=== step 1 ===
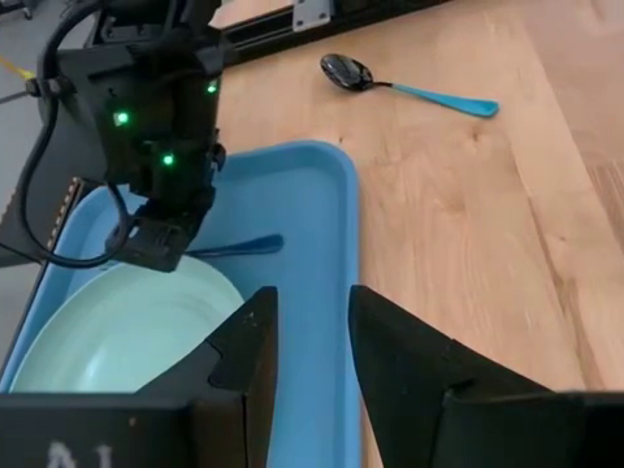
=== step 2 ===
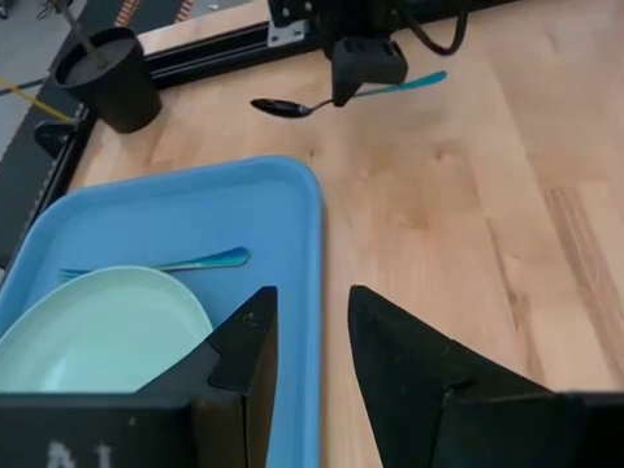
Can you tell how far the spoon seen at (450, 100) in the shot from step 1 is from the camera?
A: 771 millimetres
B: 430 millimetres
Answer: B
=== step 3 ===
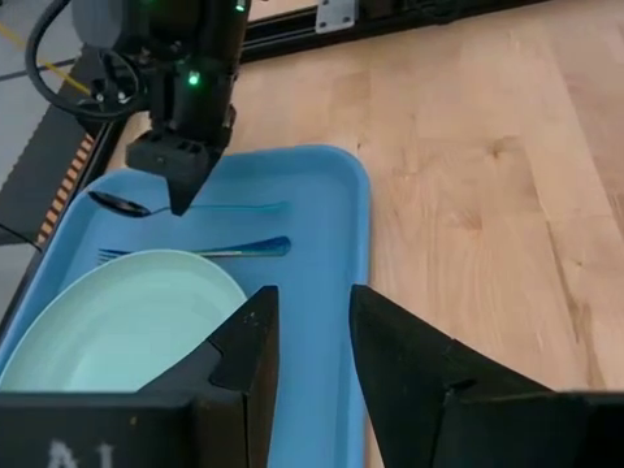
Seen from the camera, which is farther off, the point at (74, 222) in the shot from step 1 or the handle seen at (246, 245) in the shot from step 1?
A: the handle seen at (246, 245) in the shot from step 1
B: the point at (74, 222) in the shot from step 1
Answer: B
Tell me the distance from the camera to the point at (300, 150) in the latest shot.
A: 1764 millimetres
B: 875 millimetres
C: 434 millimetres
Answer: C
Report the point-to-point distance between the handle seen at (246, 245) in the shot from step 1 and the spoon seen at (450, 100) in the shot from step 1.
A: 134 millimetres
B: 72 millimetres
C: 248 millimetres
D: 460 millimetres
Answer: C
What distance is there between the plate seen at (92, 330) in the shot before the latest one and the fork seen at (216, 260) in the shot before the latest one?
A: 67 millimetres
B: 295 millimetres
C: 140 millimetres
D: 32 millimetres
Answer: C
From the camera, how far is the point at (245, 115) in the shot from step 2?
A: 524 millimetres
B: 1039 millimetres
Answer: A
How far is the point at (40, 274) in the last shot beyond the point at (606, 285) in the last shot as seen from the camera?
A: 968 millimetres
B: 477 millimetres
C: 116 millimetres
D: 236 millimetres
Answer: C
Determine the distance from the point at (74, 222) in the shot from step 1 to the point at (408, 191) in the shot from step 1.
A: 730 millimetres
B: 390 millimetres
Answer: B
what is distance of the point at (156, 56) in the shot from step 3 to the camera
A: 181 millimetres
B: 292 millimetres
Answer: B
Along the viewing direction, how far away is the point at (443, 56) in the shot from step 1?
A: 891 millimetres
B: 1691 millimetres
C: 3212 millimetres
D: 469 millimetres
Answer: D
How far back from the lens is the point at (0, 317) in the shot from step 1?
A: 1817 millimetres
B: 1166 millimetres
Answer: A
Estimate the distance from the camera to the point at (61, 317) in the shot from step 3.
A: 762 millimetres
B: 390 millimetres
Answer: B
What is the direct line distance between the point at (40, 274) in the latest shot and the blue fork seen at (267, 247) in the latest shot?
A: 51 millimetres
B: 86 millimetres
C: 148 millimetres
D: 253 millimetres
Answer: D
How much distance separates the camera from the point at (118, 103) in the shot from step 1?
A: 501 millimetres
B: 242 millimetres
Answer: B
